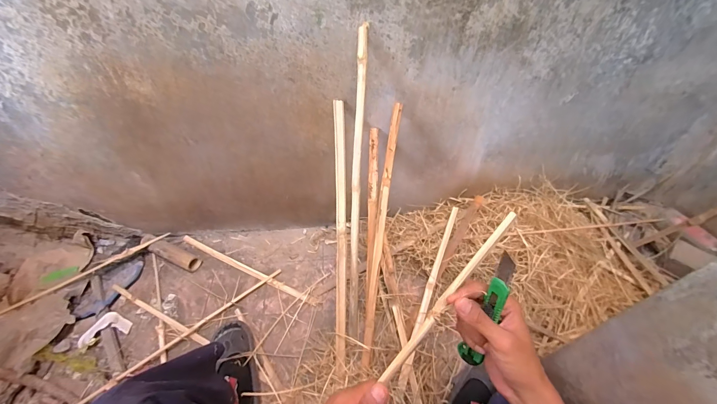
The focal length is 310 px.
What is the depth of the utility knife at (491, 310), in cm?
36.5
